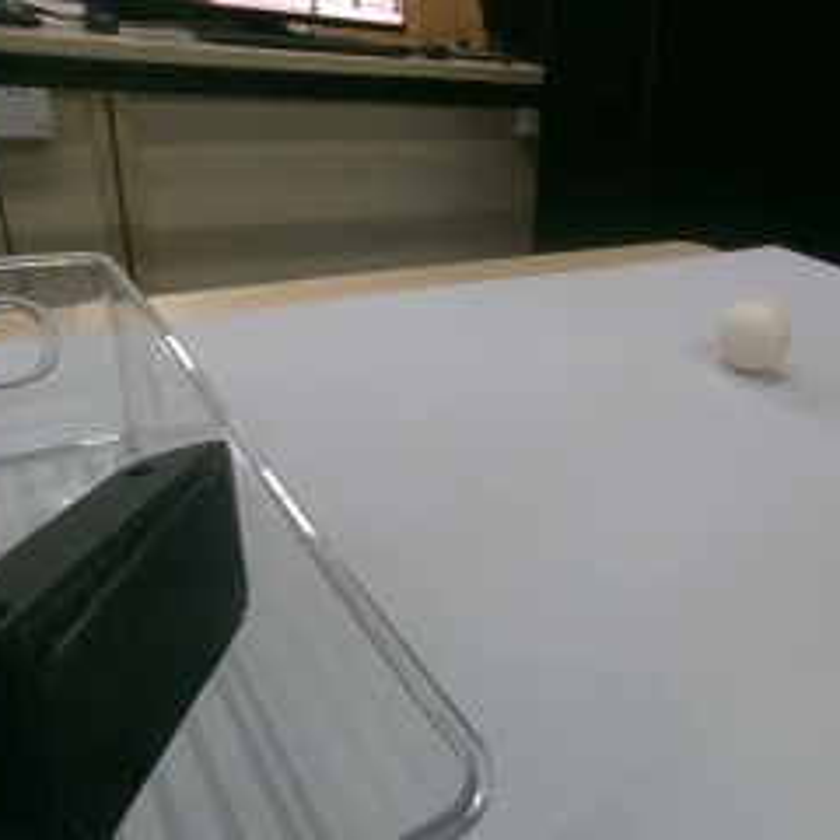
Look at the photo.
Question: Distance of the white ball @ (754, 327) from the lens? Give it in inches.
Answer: Roughly 16.2 inches.

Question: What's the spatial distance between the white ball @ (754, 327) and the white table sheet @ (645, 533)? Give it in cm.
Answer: Straight line: 17.8 centimetres.

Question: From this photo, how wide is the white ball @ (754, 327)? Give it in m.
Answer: 0.035 metres wide.

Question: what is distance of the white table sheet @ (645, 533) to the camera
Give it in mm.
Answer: Estimated at 281 millimetres.

